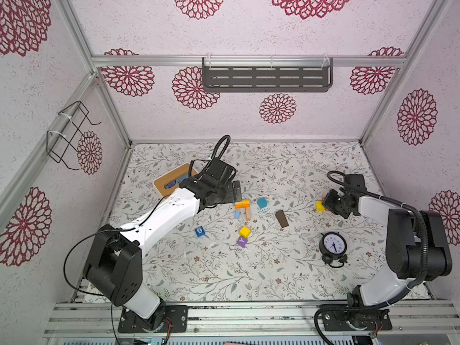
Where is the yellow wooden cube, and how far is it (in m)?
(245, 232), 0.914 m
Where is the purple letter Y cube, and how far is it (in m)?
(241, 241), 0.903 m
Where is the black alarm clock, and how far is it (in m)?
(332, 245), 0.875 m
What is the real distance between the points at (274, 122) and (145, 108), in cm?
60.2
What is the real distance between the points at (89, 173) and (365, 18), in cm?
115.0
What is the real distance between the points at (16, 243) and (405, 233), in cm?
91.5
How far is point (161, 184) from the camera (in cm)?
100.8
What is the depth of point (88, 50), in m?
0.910
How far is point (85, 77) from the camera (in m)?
0.940
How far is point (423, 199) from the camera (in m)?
0.901
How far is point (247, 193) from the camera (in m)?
1.049
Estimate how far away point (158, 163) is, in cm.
115.6
